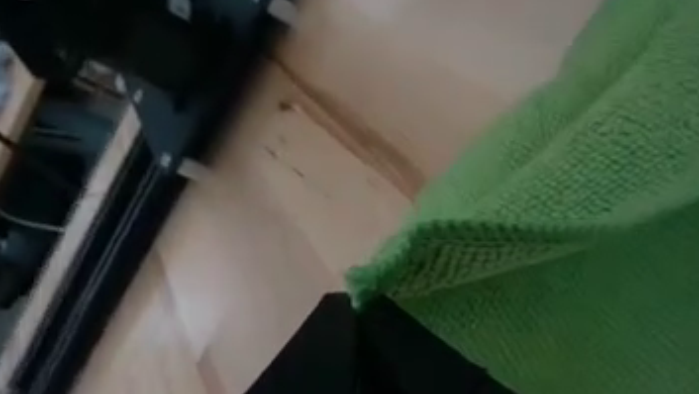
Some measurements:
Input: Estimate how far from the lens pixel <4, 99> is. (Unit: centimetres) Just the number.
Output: 145.1
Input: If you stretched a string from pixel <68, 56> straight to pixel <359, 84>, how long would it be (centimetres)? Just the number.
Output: 16.1
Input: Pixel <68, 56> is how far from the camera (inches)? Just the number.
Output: 13.1
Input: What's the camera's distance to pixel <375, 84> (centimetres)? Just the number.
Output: 28.0
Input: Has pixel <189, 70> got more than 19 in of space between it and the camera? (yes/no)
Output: No
